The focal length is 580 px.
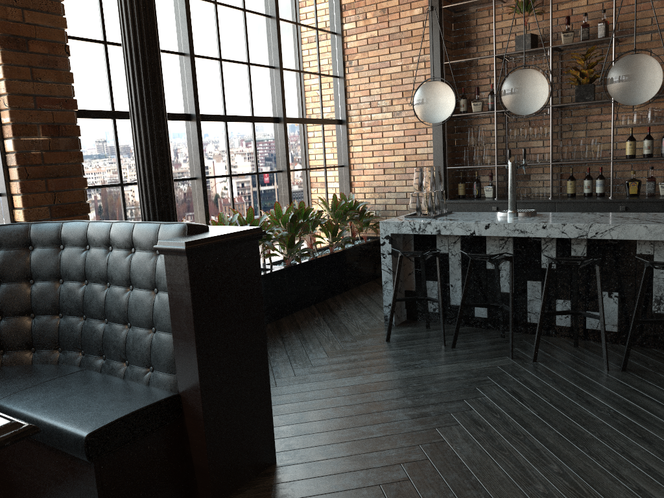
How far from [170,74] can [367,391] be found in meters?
3.15

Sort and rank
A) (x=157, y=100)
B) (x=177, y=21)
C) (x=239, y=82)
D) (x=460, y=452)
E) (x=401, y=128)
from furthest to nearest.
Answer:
(x=401, y=128)
(x=239, y=82)
(x=177, y=21)
(x=157, y=100)
(x=460, y=452)

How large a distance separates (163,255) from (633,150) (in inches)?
190

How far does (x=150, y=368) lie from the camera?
2568 millimetres

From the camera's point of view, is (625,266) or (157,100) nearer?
(157,100)

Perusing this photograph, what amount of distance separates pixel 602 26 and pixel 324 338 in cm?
398

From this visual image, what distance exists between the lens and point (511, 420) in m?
3.08

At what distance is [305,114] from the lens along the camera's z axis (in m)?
6.49

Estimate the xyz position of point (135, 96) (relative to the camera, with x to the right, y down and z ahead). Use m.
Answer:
(-1.07, -0.83, 3.13)

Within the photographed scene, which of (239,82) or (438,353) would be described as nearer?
(438,353)

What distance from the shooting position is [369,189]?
277 inches

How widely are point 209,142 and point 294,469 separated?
340cm

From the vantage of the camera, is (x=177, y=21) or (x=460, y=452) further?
(x=177, y=21)

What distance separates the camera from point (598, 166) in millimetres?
5939

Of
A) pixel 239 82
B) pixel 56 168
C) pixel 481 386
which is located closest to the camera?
pixel 481 386

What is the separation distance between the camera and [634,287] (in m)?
3.99

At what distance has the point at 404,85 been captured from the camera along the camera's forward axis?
21.5 ft

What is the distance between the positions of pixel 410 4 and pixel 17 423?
5.98 meters

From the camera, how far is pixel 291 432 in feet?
10.2

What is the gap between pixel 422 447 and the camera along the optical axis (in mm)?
2849

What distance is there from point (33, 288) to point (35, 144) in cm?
125

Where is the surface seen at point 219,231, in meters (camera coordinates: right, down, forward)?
(-0.50, -0.08, 2.55)

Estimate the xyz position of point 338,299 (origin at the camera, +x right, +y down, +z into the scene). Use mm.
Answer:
(70, 523, 5910)
